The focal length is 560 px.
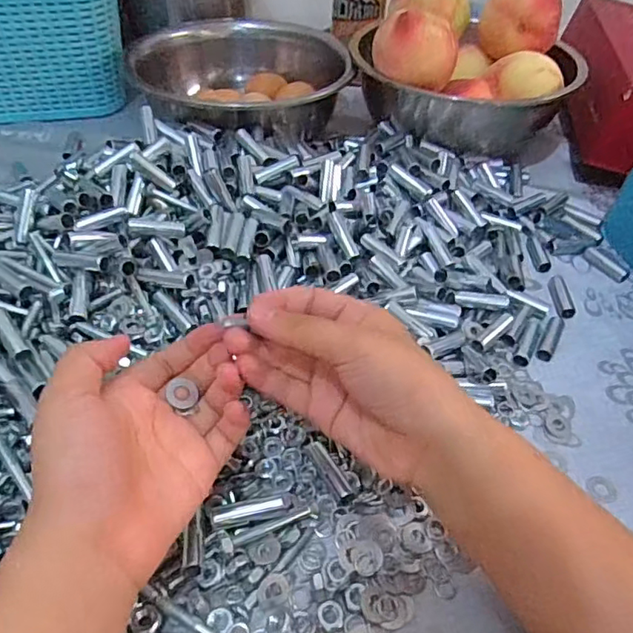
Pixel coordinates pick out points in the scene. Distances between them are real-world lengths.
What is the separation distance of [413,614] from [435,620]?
0.42 inches

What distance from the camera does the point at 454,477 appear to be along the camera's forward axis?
0.25 m

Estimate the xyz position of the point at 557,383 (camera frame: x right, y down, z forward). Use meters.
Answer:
(0.164, 0.046, 0.383)

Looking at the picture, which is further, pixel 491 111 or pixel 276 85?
pixel 276 85

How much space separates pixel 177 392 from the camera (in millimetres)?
290

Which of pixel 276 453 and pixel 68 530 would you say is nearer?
pixel 68 530

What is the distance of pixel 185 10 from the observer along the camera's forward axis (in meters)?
0.69

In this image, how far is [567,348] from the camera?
40.7cm

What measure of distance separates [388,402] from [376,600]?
10.3cm

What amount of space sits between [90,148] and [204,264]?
0.27 metres

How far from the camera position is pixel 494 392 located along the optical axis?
0.36m

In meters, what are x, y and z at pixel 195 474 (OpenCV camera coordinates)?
(-0.057, 0.074, 0.266)

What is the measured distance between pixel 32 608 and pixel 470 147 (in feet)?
1.69

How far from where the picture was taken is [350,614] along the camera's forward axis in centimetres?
27.3

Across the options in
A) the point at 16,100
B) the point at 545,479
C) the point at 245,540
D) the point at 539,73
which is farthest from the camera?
the point at 16,100

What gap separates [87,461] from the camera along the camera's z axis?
219 mm

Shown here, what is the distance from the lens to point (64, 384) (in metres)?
0.23

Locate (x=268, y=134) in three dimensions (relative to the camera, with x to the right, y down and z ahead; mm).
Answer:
(-44, -168, 521)

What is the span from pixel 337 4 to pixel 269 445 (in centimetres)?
55.0

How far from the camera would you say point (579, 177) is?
58.8 cm

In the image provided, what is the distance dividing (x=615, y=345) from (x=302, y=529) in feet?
0.89

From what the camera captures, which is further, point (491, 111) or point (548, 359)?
point (491, 111)

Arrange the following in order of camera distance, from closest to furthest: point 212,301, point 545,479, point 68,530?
1. point 68,530
2. point 545,479
3. point 212,301
